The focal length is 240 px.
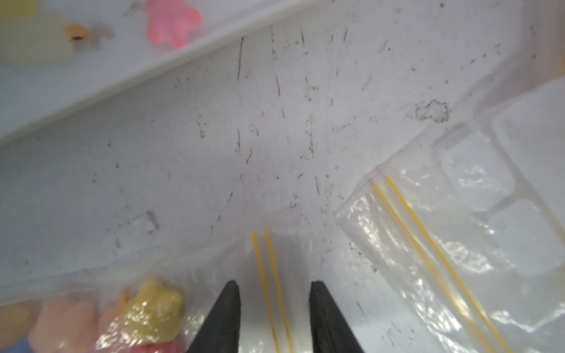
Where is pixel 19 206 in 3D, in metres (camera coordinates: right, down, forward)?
(-0.110, 0.012, 0.099)

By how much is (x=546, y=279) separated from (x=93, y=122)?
0.651 ft

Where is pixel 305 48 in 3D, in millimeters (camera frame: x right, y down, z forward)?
(9, -49, 95)

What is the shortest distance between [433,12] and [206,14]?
9.1 centimetres

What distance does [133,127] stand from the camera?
0.316ft

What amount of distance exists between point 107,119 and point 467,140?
0.145 meters

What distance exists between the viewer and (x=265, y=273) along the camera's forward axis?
10.7 centimetres

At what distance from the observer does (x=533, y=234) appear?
101 mm

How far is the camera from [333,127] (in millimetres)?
99

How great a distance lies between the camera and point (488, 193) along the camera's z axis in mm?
101

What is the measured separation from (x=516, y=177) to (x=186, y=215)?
0.136 metres

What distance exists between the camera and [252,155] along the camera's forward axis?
0.100 meters

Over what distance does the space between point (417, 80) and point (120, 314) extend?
153 mm

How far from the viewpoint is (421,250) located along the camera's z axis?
0.350 feet

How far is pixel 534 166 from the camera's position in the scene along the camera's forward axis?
0.318ft

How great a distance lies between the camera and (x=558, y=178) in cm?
9.6

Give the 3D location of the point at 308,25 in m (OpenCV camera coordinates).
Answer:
(0.011, -0.057, 0.093)

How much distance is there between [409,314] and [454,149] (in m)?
0.070
